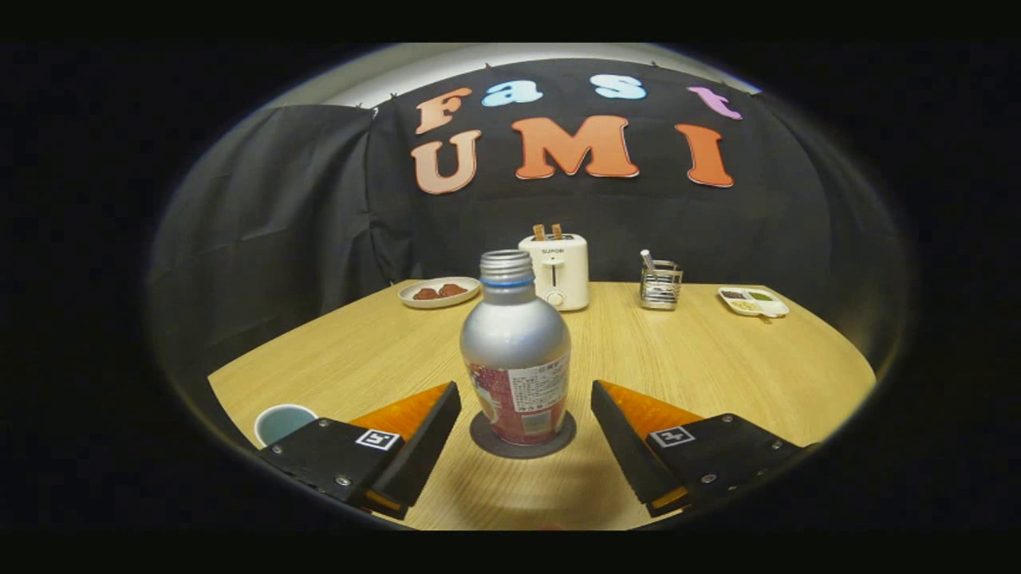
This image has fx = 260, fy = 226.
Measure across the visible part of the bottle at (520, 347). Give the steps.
True size ≈ 6.9 cm
Opposite edges: (460, 347), (569, 347)
Size in pixels = 569 - 460 = 109 px
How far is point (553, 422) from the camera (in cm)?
18.5
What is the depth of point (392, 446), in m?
0.068
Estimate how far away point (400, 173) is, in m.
0.880
